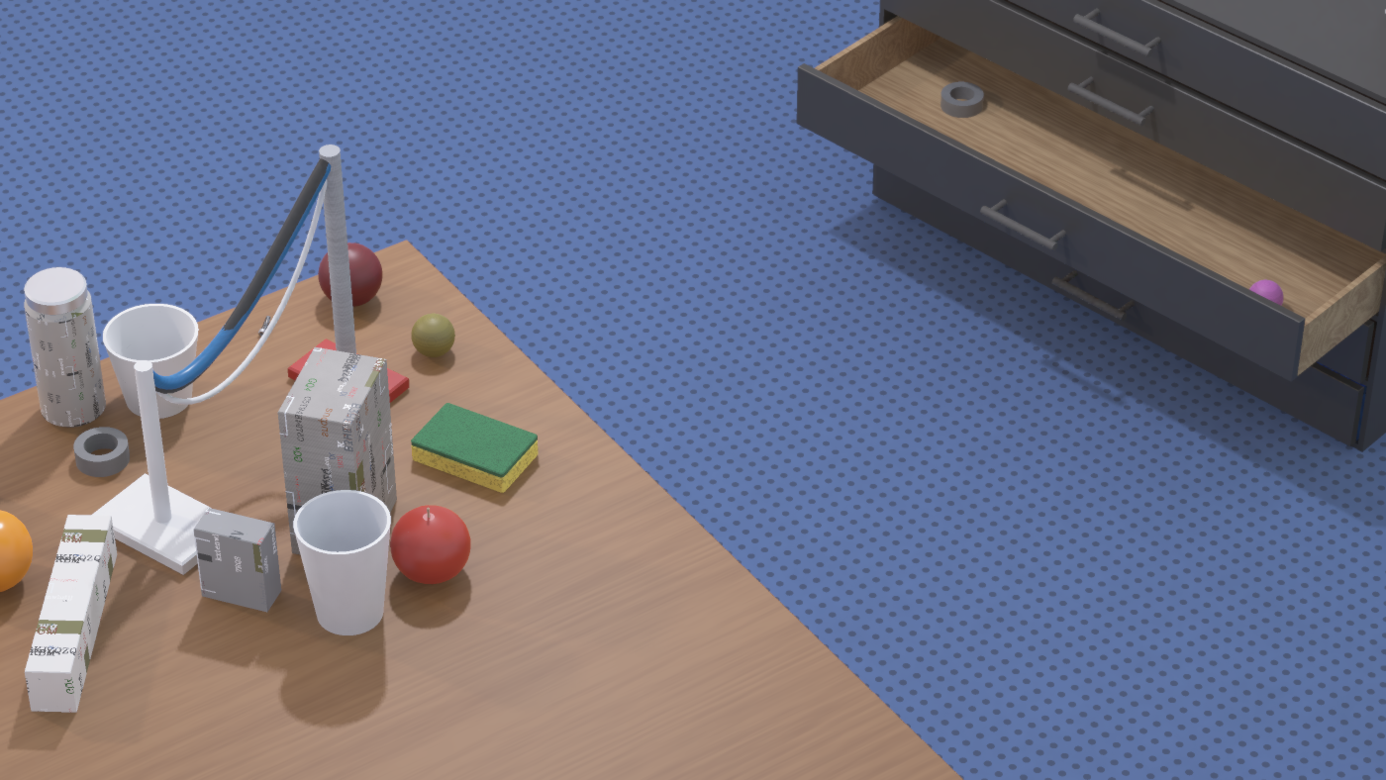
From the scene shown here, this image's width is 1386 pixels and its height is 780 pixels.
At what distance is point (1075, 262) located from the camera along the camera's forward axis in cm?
421.5

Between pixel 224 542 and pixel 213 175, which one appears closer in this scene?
pixel 224 542

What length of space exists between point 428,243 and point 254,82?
465 millimetres

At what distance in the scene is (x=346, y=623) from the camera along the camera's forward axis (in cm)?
305.4

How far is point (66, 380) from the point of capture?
324.5cm

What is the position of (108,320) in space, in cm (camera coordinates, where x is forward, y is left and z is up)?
(448.7, 76.0, 9.1)

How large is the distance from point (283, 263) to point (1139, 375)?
1137 millimetres

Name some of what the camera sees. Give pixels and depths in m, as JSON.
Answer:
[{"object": "cup", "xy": [154, 343], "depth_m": 3.325}]

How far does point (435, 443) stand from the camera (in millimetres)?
3230

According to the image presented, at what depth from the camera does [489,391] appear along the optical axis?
3.330 meters

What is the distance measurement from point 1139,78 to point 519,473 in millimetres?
1303

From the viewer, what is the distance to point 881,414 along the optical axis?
433.7cm

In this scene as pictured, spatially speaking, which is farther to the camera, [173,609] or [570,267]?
[570,267]

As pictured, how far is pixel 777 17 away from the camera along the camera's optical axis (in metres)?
5.037

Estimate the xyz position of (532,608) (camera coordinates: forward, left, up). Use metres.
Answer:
(3.093, 0.144, -0.196)

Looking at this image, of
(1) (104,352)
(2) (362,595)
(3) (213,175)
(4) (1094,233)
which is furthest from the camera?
(3) (213,175)

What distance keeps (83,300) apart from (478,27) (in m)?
1.879

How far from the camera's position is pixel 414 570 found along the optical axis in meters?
3.084
